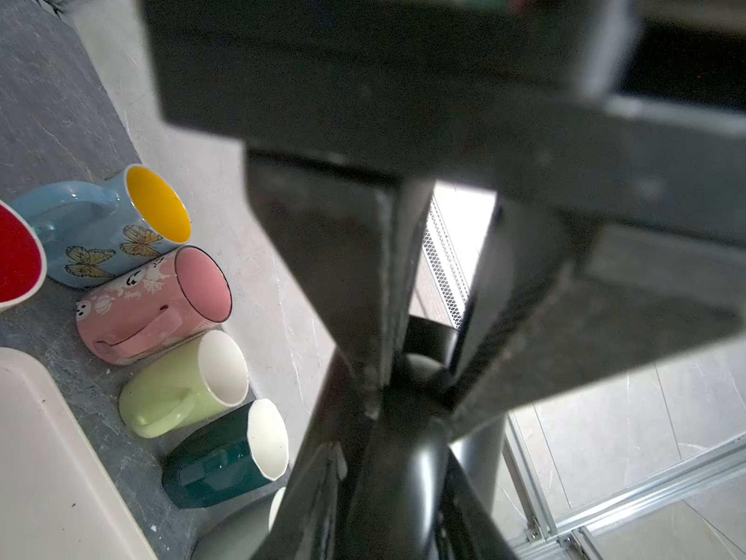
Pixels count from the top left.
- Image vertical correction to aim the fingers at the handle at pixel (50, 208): up
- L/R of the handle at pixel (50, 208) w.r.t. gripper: left
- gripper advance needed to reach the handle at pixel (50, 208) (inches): 7.2
